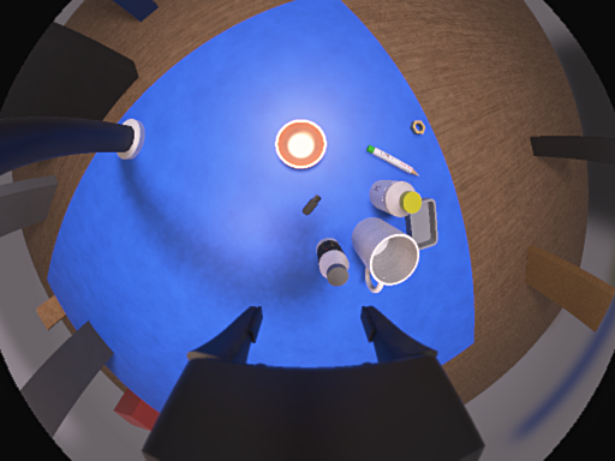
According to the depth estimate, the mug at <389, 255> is 35.0 centimeters from the camera.
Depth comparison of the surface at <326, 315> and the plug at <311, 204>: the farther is the surface at <326, 315>.
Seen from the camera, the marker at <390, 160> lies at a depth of 32.5 centimeters.
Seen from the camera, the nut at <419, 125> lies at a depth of 31.4 centimeters.
